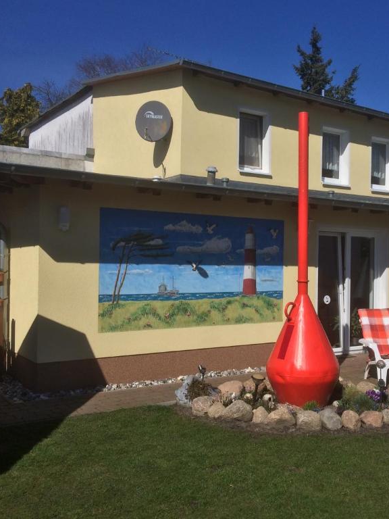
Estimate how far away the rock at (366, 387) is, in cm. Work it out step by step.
Opposite edges: (356, 389), (376, 383)
True span ≈ 26.1 cm
Apparent span = √((376 - 356)² + (389 - 383)²) = 21 px
Focal length ≈ 580 px
Depth = focal length × true span / apparent span = 580 × 26.1 / 21 = 720.9 cm
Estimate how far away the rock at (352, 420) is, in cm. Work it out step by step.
Opposite edges: (351, 410), (351, 430)
True span ≈ 21.9 cm
Apparent span = 430 - 410 = 20 px
Depth = focal length × true span / apparent span = 580 × 21.9 / 20 = 635.1 cm
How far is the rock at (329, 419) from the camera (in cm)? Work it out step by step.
Opposite edges: (320, 419), (341, 419)
True span ≈ 22.3 cm
Apparent span = 341 - 320 = 21 px
Depth = focal length × true span / apparent span = 580 × 22.3 / 21 = 615.9 cm
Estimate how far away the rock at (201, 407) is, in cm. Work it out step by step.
Opposite edges: (190, 404), (212, 404)
True span ≈ 24.3 cm
Apparent span = 212 - 190 = 22 px
Depth = focal length × true span / apparent span = 580 × 24.3 / 22 = 640.6 cm
